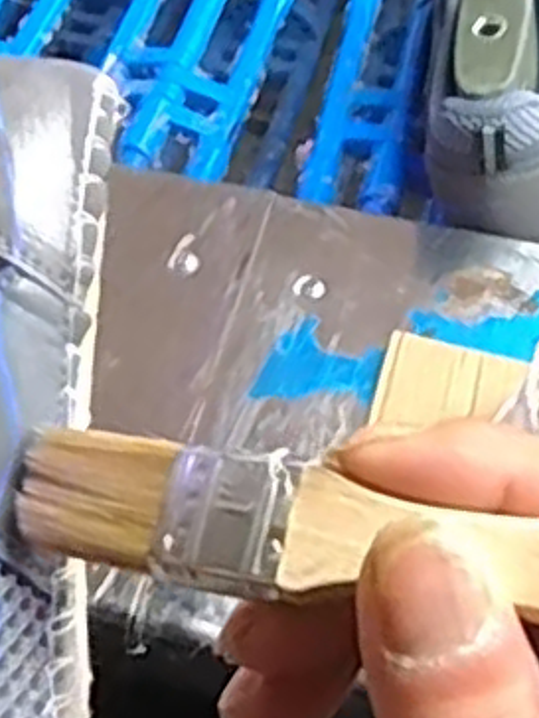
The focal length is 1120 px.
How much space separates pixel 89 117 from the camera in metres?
0.25

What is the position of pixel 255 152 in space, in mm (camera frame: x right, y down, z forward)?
(-12, -179, 957)

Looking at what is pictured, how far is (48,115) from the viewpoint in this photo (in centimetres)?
24.8

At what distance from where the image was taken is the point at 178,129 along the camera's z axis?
64.3 centimetres

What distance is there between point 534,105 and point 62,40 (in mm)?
572

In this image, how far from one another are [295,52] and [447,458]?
812 mm

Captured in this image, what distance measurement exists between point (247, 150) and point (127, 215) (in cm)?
42.7

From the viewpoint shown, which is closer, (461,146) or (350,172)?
(461,146)

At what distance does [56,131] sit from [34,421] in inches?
2.54

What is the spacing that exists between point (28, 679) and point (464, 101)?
362 mm

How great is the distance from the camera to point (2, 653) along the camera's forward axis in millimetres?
227

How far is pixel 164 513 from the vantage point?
0.688 ft

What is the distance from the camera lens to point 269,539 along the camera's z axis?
19.8 centimetres

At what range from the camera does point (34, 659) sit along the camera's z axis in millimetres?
231

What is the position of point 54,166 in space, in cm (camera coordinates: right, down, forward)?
(-4.7, -4.2, 24.4)

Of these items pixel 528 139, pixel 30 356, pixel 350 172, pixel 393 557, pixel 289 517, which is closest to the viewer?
pixel 393 557

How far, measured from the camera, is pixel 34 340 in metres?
0.24

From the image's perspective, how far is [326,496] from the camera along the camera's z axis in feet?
0.65

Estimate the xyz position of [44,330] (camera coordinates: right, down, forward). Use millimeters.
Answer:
(-48, -6, 239)

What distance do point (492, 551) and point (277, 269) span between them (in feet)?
1.21

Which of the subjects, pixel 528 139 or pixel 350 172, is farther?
pixel 350 172

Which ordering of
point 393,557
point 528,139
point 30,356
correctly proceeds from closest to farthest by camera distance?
point 393,557, point 30,356, point 528,139
